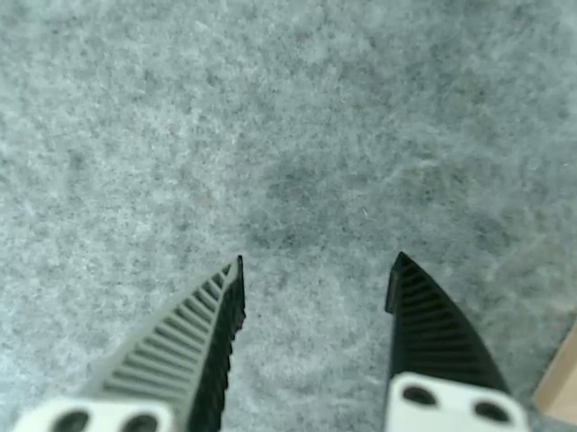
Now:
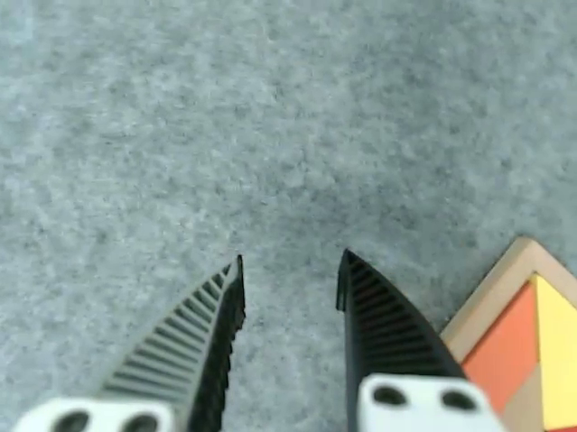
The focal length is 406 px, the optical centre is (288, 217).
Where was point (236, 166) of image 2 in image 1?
[230, 42]
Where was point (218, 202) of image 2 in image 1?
[215, 97]
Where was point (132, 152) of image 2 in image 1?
[89, 41]
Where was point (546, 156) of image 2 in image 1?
out of view
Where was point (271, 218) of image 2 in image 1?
[288, 111]
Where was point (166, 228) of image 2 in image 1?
[154, 140]
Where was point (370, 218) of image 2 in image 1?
[424, 94]
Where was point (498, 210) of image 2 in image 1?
out of view
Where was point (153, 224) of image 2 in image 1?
[136, 136]
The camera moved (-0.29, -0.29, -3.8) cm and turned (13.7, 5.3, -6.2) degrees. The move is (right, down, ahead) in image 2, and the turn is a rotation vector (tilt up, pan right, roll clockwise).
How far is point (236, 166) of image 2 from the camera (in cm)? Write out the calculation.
Match in image 1: (230, 42)
Lens distortion: small
With the camera's turn undone = (230, 42) rotated by (-13.7, -5.3, 6.2) degrees = (210, 140)
Shift in x = 210 - 236 = -26 px
Pixels from centre = 210 - 288 = -78 px
Depth = (focal length * move right - pixels from centre * move ahead) / shift = (406 * (-0.29) - (-78) * (-3.8)) / (-26) = (-117.74 - 296.4) / (-26) = -414.14 / (-26) = 15.9 cm
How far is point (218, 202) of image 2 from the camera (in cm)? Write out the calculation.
Match in image 1: (215, 97)
Lens distortion: small
With the camera's turn undone = (215, 97) rotated by (-13.7, -5.3, 6.2) degrees = (187, 187)
Shift in x = 187 - 218 = -31 px
Pixels from centre = 187 - 288 = -101 px
Depth = (focal length * move right - pixels from centre * move ahead) / shift = (406 * (-0.29) - (-101) * (-3.8)) / (-31) = (-117.74 - 383.8) / (-31) = -501.54 / (-31) = 16.2 cm
